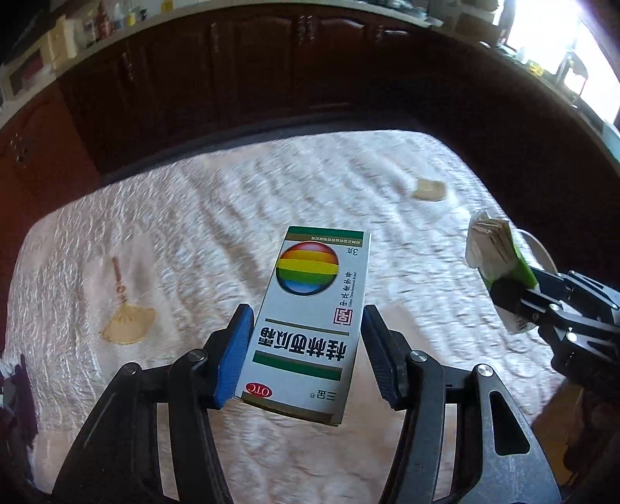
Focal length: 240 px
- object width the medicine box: 5 centimetres.
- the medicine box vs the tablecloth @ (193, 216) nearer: The medicine box.
